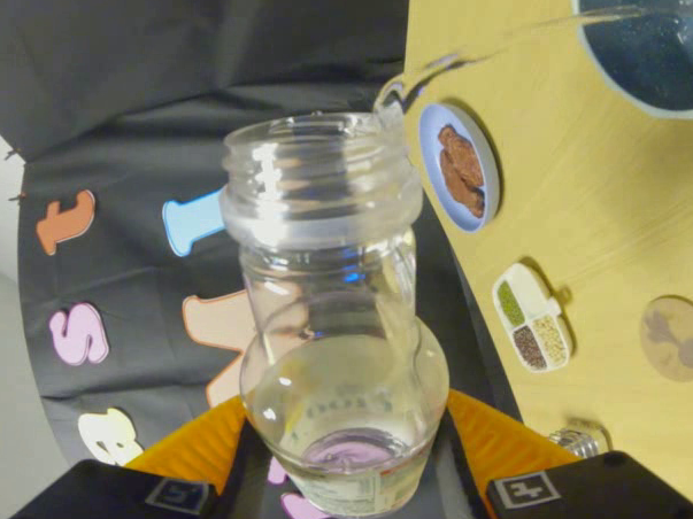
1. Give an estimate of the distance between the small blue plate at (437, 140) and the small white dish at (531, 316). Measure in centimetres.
35.0 centimetres.
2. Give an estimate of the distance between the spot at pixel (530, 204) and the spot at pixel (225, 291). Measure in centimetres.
69.9 centimetres.
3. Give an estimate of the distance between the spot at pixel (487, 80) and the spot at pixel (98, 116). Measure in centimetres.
133.6 centimetres.
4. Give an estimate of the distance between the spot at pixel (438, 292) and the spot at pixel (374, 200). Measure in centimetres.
74.5 centimetres.
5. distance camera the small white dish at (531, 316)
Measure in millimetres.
432 millimetres.
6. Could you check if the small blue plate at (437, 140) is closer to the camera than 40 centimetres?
No.
